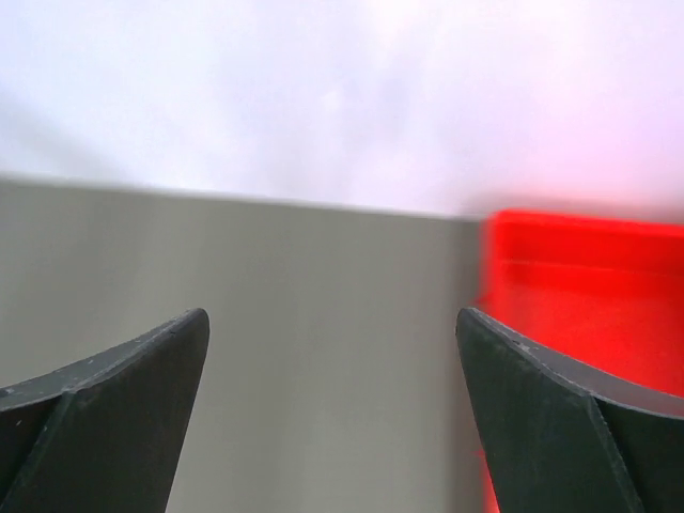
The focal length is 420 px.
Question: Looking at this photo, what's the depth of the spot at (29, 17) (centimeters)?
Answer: About 31.2cm.

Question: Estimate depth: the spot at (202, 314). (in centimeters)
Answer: It's about 14.4cm away.

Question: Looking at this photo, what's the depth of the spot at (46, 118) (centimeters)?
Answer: The depth is 41.4cm.

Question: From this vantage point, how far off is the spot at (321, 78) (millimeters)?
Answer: The camera is 331mm from the spot at (321, 78).

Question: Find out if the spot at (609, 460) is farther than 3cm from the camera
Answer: Yep

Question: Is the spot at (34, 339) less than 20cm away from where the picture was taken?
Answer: Nope

